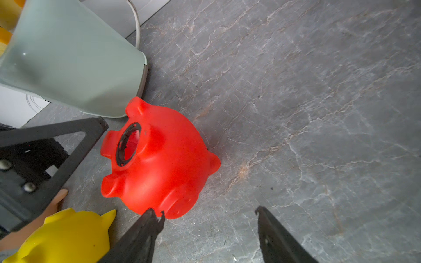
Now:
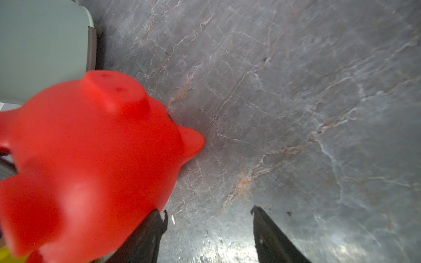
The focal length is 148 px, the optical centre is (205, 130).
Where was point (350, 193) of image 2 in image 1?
[306, 173]
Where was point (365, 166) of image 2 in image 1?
[313, 157]
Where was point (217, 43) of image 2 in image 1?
[231, 84]
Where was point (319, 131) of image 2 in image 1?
[288, 138]
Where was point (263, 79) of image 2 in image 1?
[258, 107]
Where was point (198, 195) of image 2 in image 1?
[211, 180]
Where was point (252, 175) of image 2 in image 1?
[249, 165]
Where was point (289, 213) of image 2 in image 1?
[271, 188]
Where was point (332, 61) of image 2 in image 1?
[295, 100]
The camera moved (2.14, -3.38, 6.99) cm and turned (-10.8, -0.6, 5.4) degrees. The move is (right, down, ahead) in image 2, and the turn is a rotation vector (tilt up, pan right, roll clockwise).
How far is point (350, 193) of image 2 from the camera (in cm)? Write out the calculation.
In image 1: (306, 173)
Lens distortion: small, but non-square pixels can throw off triangulation
Depth by eye ≈ 9.2 cm
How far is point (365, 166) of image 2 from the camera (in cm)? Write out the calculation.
In image 1: (313, 157)
Lens distortion: small
With the camera's turn undone = (313, 157) rotated by (10.8, 0.6, -5.4) degrees = (315, 119)
Parallax in x = 315 - 365 = -50 px
Pixels from centre = 315 - 205 = 110 px
Depth = (focal length × move right - pixels from centre × move ahead) / parallax = (148 × 2.14 - 110 × 6.99) / (-50) = (316.72 - 768.9) / (-50) = -452.18 / (-50) = 9.0 cm
